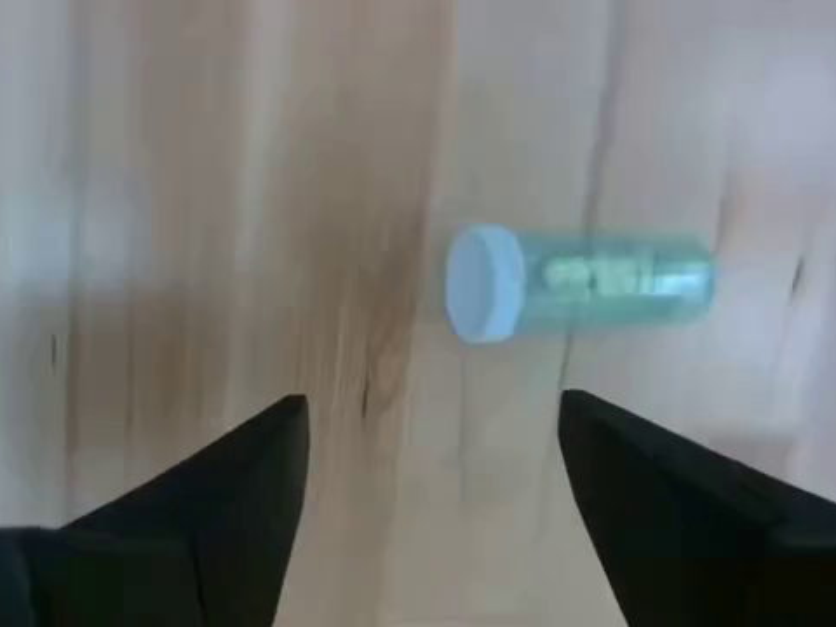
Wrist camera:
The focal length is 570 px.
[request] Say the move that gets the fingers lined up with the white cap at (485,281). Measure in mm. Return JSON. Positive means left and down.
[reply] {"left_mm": -15, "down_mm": -17}
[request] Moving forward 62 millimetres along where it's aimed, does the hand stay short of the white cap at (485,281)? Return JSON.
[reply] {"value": false}
